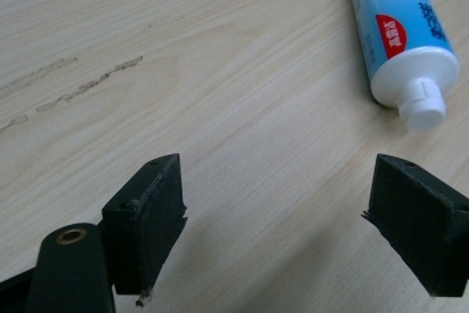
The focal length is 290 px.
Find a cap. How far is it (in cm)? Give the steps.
Position in the image: (421, 104)
Opposite edges: (414, 80), (428, 129)
Apparent span = sqrt((428 - 414)^2 + (129 - 80)^2) = 51 px
Physical span ≈ 2.2 cm
Distance from the camera = focal length * physical span / apparent span = 290 * 2.2 / 51 = 12.5 cm
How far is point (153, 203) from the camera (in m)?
0.074
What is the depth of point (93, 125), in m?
0.139
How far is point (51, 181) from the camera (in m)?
0.124
